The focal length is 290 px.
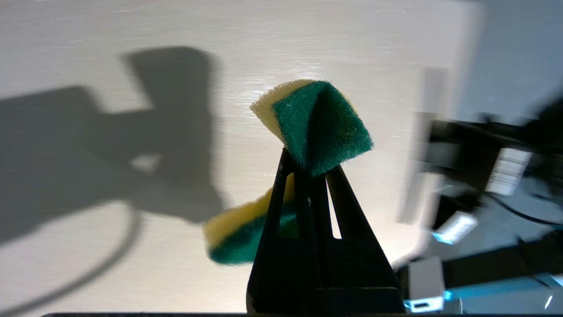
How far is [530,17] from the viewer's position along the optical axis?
1.401ft

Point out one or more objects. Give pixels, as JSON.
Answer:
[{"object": "pinched sponge", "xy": [320, 123]}]

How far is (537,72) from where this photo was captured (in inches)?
18.08
